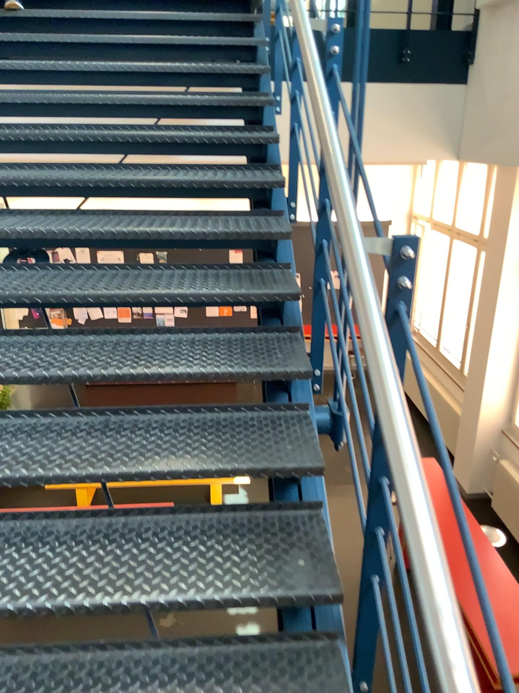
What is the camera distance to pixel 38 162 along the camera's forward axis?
2.63 meters

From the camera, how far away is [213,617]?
136 centimetres

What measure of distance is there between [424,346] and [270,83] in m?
2.42

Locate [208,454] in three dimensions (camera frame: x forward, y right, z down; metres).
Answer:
(1.65, -0.14, 0.33)

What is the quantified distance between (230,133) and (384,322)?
2032 mm

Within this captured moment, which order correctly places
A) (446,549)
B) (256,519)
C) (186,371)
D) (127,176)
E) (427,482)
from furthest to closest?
(127,176)
(186,371)
(256,519)
(427,482)
(446,549)

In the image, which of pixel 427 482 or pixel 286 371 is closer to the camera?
pixel 427 482

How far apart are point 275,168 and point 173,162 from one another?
482mm

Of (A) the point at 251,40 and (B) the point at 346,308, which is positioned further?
(A) the point at 251,40

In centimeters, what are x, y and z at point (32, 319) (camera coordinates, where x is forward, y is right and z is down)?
(203, -80, -7)

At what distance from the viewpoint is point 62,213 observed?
90.3 inches

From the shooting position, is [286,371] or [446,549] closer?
[446,549]

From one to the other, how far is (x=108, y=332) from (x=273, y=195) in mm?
1015

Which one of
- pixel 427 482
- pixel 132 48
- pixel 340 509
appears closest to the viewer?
pixel 427 482

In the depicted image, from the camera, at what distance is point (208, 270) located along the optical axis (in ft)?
7.16

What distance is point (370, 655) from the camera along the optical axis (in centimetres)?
141

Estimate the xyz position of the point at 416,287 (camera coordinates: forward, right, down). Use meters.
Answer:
(1.20, 0.33, -0.11)

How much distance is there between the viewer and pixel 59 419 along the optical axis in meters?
1.80

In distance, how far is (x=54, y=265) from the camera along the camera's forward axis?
85.6 inches

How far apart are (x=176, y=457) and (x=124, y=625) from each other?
1.47 feet

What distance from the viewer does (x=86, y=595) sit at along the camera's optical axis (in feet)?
4.46

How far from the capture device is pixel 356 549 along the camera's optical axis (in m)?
1.47

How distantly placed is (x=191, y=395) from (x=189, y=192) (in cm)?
110
